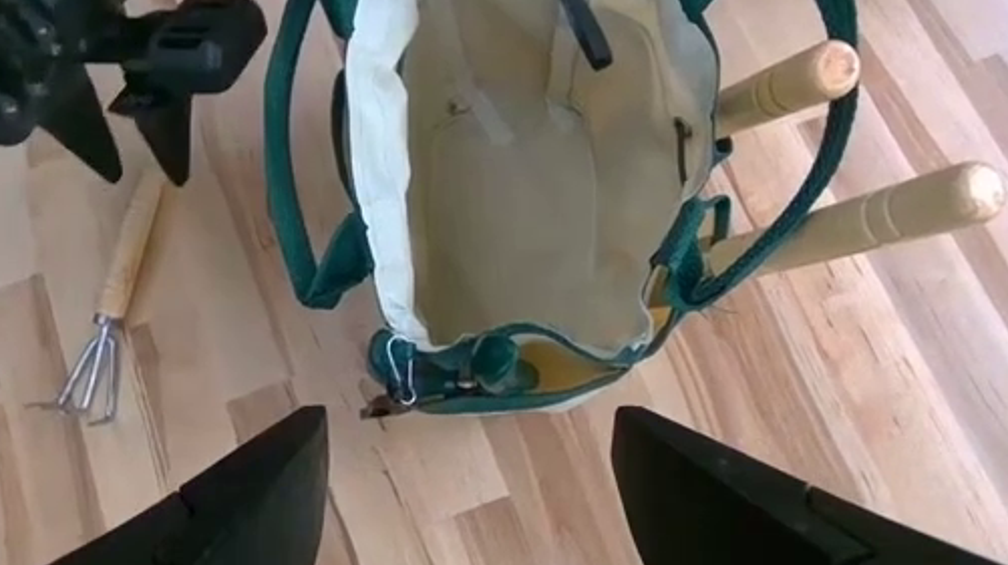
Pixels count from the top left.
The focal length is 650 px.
<question>For the wooden handle near (813, 77) and the bag, whose distance to the camera is larger?</question>
<answer>The bag.</answer>
<question>Need the wooden handle near (813, 77)'s length. Roughly is fine. Spell it out.</question>
<answer>Five centimetres.</answer>
